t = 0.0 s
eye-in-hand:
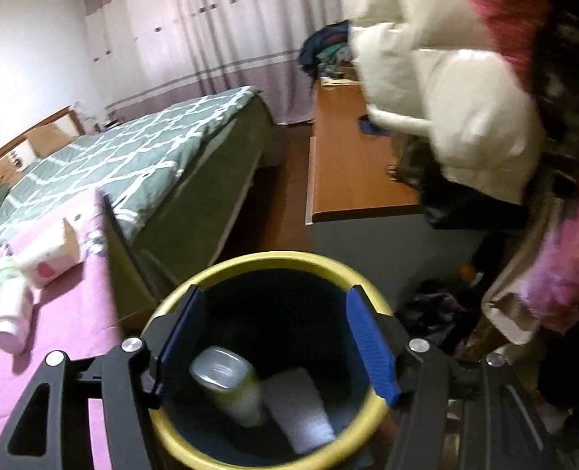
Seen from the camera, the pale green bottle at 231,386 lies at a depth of 25.3 cm.
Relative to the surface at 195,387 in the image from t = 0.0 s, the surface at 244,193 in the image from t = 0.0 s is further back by 112.5 cm.
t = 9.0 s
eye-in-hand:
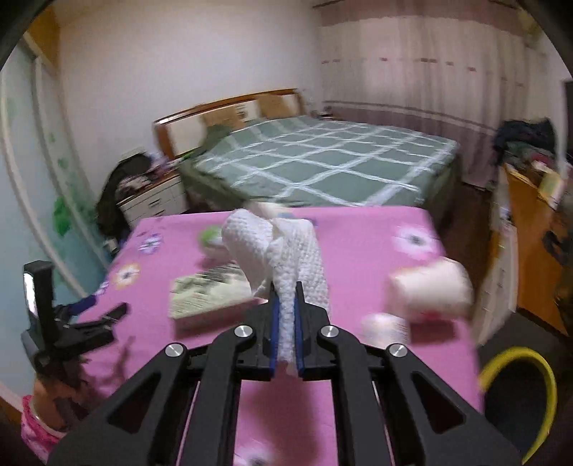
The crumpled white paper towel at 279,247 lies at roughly 13.5 cm from the camera.
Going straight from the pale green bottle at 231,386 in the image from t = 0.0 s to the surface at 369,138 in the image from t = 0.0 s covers 76.8 cm.
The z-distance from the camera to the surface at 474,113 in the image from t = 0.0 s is 16.4 cm.
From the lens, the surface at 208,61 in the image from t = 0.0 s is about 238.0 cm away.
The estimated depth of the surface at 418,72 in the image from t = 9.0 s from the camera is 172.4 cm.
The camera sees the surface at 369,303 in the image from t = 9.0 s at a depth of 24.7 cm.
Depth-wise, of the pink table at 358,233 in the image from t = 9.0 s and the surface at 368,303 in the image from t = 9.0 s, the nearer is the surface at 368,303 in the image from t = 9.0 s.
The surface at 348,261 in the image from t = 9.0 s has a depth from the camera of 30.5 cm.
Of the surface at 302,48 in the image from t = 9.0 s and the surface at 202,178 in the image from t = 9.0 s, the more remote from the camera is the surface at 302,48 in the image from t = 9.0 s.
